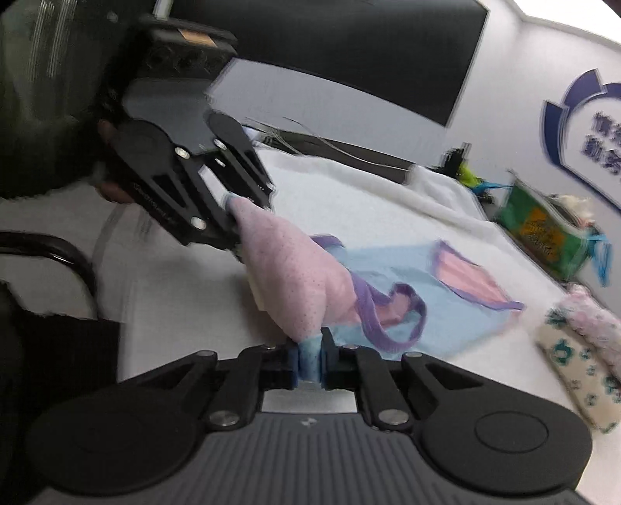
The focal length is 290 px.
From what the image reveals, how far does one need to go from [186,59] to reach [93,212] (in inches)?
67.43

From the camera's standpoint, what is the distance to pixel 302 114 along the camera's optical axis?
1845mm

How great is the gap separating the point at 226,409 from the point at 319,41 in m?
2.09

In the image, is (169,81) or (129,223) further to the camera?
(129,223)

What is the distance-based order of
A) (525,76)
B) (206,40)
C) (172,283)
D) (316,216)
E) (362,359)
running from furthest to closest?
(525,76) > (316,216) > (172,283) > (206,40) > (362,359)

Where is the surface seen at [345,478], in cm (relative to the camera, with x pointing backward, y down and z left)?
(-3.8, 3.5, -0.6)

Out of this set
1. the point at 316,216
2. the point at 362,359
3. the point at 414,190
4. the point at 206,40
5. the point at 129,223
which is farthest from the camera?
the point at 129,223

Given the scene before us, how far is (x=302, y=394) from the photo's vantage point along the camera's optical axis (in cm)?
15.5

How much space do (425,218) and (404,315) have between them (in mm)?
293

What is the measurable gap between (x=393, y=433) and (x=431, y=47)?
2600 millimetres

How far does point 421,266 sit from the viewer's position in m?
0.33

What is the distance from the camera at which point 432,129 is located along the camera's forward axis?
2.21 meters

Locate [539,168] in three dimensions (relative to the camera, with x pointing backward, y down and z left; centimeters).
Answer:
(-187.6, -84.4, -202.4)

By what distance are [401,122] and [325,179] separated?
2.04 meters

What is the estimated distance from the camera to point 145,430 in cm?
4.4

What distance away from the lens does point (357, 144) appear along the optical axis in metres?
2.13

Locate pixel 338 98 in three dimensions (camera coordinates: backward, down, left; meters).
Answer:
(-1.833, -1.185, -0.197)

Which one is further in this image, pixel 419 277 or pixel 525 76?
pixel 525 76

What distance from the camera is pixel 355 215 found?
389 mm

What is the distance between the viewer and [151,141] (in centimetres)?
15.1

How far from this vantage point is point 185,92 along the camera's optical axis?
0.17 meters

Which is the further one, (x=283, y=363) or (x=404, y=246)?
(x=404, y=246)

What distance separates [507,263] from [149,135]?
0.54 metres
